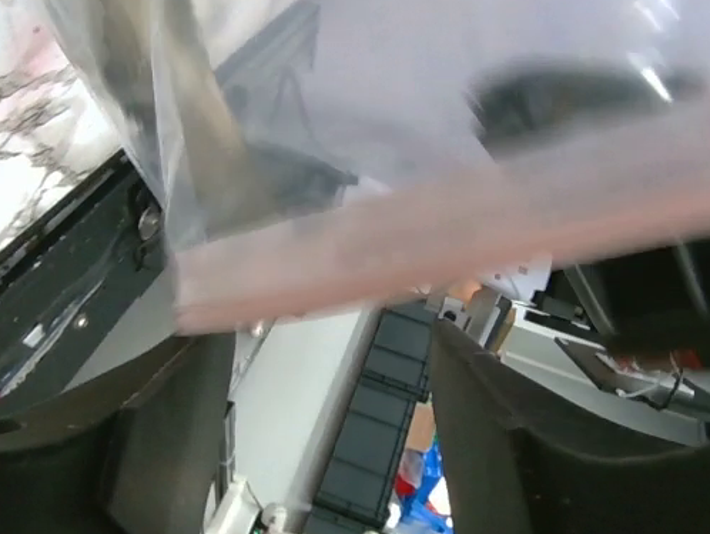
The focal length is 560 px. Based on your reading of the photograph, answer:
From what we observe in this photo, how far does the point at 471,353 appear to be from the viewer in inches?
4.41

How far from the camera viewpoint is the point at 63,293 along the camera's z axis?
0.39 m

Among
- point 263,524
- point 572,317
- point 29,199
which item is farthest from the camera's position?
point 263,524

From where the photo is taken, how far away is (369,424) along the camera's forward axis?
2.52 metres

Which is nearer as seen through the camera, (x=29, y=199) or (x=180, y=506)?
(x=180, y=506)

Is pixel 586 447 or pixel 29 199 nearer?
pixel 586 447

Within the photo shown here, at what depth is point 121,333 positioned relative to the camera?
49.3cm

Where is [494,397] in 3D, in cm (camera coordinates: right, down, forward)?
(2.2, 2.1, 8.9)

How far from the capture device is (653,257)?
134mm

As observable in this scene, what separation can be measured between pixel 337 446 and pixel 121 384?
247.4 centimetres

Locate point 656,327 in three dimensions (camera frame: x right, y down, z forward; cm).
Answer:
(7.6, 1.5, 14.1)

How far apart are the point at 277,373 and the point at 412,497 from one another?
0.81 metres

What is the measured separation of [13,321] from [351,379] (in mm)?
2322

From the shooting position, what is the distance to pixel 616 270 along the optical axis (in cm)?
13.9

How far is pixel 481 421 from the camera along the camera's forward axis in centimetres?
8.8

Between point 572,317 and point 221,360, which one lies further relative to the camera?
point 572,317

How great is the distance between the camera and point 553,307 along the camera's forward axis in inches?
19.35

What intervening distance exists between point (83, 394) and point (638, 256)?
0.12 metres

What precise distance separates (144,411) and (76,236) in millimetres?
340

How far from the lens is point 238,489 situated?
1.05m

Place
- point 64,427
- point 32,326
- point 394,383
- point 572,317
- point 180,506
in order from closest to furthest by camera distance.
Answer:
point 64,427 < point 180,506 < point 32,326 < point 572,317 < point 394,383

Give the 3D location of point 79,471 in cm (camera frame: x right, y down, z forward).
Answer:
(-3.3, 2.4, 6.6)

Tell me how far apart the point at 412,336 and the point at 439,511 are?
2.676 ft
